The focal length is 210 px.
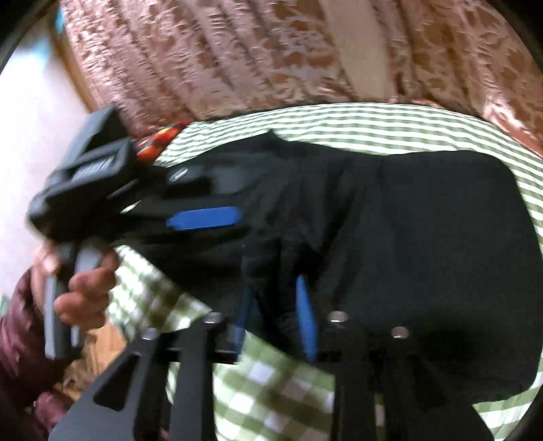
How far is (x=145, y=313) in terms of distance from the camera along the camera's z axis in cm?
18.7

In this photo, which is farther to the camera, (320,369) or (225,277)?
(225,277)

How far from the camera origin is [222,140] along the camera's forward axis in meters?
0.451

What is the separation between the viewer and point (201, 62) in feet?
1.305

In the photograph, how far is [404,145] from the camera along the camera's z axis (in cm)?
23.6

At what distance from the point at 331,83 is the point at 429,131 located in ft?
0.829

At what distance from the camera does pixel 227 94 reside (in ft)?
1.601

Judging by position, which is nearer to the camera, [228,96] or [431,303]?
[431,303]

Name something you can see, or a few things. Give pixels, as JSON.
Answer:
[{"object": "dark pants", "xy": [390, 221]}]

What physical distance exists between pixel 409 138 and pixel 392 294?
250 millimetres

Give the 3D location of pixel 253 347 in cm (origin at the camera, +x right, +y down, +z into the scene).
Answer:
(-1.2, 8.7, 13.3)

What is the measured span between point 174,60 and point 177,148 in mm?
284

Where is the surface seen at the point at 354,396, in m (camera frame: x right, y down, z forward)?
(0.023, 0.047, 0.040)

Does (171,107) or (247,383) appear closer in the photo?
(247,383)

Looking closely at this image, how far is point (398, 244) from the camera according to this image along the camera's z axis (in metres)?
0.134

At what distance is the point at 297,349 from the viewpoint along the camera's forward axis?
11.5 centimetres

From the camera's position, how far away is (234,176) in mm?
259

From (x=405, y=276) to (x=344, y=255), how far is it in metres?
0.049
